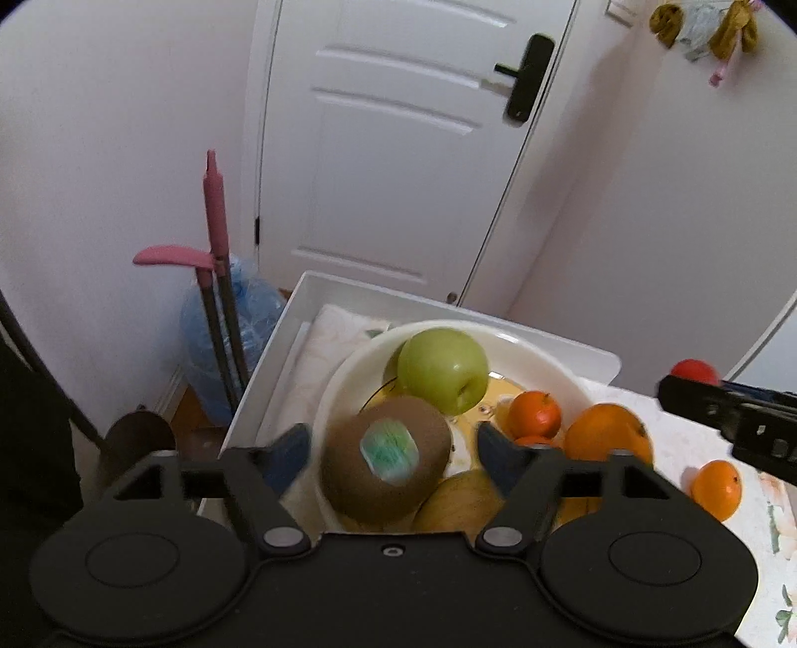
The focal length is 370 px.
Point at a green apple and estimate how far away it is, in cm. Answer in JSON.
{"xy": [444, 368], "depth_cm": 20.0}
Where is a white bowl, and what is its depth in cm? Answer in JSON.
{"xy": [363, 372], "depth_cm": 21.7}
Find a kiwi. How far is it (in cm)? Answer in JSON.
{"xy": [366, 489], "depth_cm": 13.2}
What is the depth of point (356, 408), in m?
0.21
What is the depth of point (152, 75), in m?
0.44
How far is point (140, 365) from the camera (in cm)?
74.5
